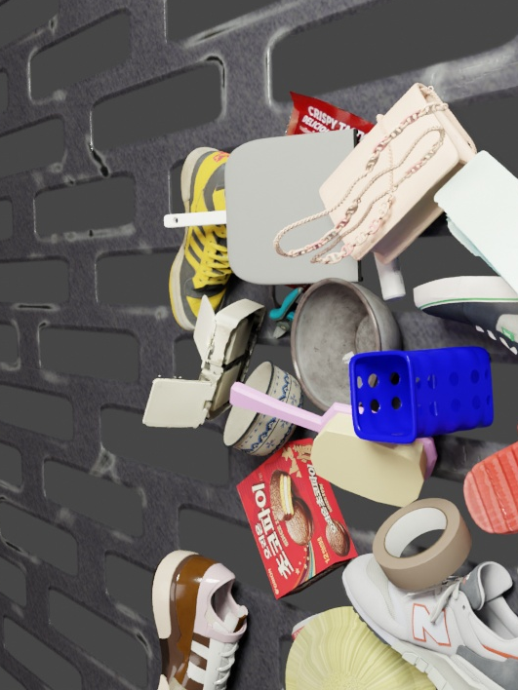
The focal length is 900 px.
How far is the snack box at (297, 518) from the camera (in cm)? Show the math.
Opposite edges: (274, 451), (323, 576)
Physical size across the line of sight ≈ 16.4 cm
Apparent size = sqrt((323 - 274)^2 + (576 - 451)^2) = 134 px
Depth = focal length * physical size / apparent size = 900 * 16.4 / 134 = 110.1 cm
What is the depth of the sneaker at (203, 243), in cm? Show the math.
Opposite edges: (211, 148), (192, 331)
Physical size across the line of sight ≈ 23.3 cm
Apparent size = sqrt((211 - 192)^2 + (331 - 148)^2) = 184 px
Depth = focal length * physical size / apparent size = 900 * 23.3 / 184 = 114.0 cm
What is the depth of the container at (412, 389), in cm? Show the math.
Opposite edges: (350, 399), (493, 392)
Physical size across the line of sight ≈ 13.7 cm
Apparent size = sqrt((493 - 350)^2 + (399 - 392)^2) = 143 px
Depth = focal length * physical size / apparent size = 900 * 13.7 / 143 = 86.2 cm
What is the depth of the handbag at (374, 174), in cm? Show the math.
Opposite edges: (431, 86), (283, 257)
Physical size across the line of sight ≈ 21.2 cm
Apparent size = sqrt((431 - 283)^2 + (257 - 86)^2) = 226 px
Depth = focal length * physical size / apparent size = 900 * 21.2 / 226 = 84.4 cm
